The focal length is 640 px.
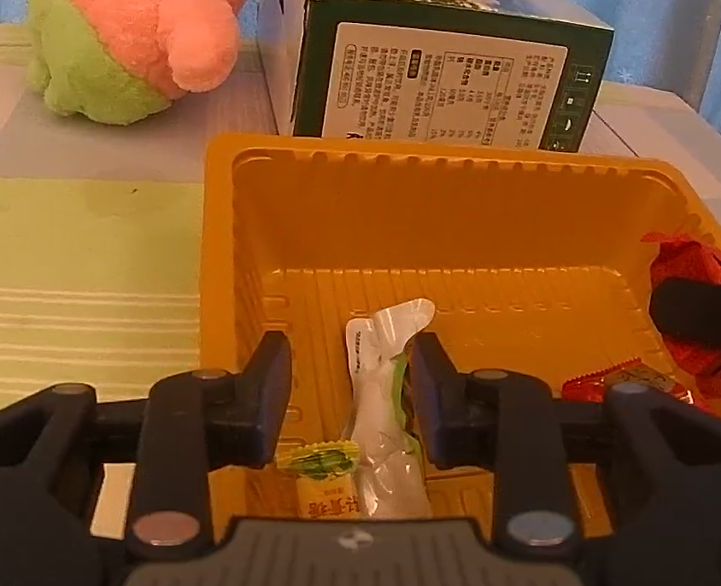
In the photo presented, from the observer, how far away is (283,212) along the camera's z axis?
31.3cm

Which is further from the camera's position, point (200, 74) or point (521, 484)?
point (200, 74)

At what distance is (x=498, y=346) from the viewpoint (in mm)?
322

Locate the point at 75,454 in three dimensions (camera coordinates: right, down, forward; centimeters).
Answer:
(-3.9, 2.4, 8.2)

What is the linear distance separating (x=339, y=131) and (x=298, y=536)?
0.336 meters

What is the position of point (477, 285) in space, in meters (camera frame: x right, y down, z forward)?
(0.064, -0.003, 0.350)

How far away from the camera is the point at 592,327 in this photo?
342 millimetres

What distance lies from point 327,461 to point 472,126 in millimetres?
248

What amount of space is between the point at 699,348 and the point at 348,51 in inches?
10.08

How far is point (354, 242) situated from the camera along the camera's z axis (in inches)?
13.08

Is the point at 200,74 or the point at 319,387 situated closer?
the point at 319,387

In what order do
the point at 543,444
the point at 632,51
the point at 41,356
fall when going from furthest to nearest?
the point at 632,51 > the point at 41,356 > the point at 543,444

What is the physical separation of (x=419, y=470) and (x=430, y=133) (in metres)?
0.228

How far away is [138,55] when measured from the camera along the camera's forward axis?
36.3 cm

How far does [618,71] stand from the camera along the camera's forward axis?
71.7 centimetres

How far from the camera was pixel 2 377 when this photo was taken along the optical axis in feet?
0.837

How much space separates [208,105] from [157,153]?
3.05 inches

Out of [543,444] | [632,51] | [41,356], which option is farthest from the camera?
[632,51]

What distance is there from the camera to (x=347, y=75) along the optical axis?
353 mm

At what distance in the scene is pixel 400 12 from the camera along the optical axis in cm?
33.4

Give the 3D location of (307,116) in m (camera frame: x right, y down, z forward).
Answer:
(-0.031, -0.104, 0.367)

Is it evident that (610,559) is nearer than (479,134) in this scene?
Yes

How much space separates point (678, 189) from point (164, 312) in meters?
0.292
